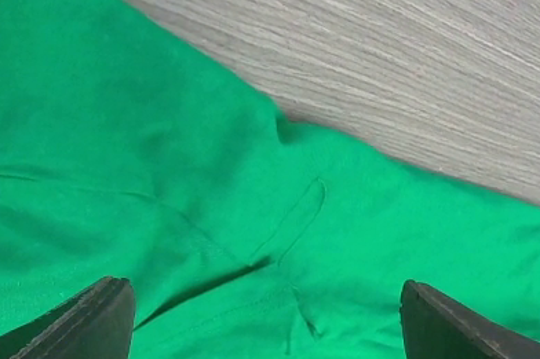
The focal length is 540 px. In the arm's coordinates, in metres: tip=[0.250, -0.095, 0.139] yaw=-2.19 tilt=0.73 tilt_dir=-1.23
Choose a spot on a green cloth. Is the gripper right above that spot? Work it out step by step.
Green cloth: pixel (91, 150)
Spot straight below the gripper: (157, 201)
Error right in the picture ≈ -0.026 m
Error up in the picture ≈ 0.024 m
Picture right, in the arm's axes = (cos(yaw), sin(yaw)) = (cos(-2.19), sin(-2.19)) = (-0.580, -0.814)
Picture up, in the arm's axes = (-sin(yaw), cos(yaw)) = (0.814, -0.580)
Move = error right × picture right + error up × picture up = -0.026 × (-0.580, -0.814) + 0.024 × (0.814, -0.580) = (0.035, 0.007) m
Target = tip + move = (0.250, -0.095) + (0.035, 0.007) = (0.285, -0.088) m
Length of the move = √(0.035² + 0.007²) = 0.036 m
Lined up (within 0.02 m)? 0.036 ≥ 0.02, so no
